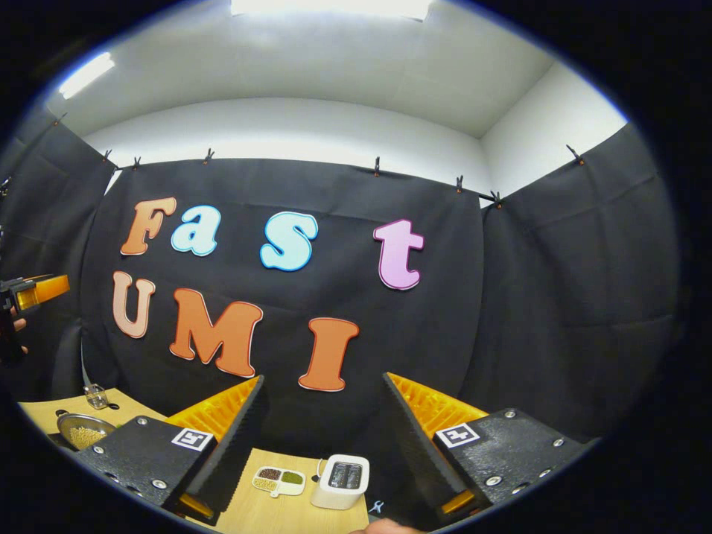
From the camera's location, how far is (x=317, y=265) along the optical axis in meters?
0.66

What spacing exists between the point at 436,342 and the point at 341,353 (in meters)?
0.28

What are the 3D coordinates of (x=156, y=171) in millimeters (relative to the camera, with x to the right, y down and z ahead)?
(-725, -450, 639)

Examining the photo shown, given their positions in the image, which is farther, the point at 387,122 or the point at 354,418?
the point at 387,122

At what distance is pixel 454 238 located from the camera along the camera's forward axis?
2.467 ft

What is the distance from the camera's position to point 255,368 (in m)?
0.57

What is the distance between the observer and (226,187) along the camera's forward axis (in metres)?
0.68

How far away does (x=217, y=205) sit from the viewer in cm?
66.2

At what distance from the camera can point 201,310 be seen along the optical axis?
57.7 cm

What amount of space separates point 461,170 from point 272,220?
134.9cm

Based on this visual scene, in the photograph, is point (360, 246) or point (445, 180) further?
point (445, 180)

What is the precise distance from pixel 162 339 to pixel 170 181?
0.64 metres

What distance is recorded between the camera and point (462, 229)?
763mm

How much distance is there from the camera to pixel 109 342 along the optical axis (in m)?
0.49

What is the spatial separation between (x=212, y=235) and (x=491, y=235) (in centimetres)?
91.4

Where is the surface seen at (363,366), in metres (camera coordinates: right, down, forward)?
(0.029, 0.302, 0.613)

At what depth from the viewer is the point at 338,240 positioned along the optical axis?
2.242 ft

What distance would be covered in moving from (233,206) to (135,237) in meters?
0.40

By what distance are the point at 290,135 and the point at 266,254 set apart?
1.02 metres

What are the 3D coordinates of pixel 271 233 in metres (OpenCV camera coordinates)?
(-0.231, -0.111, 0.652)

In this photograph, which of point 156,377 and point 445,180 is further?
point 445,180
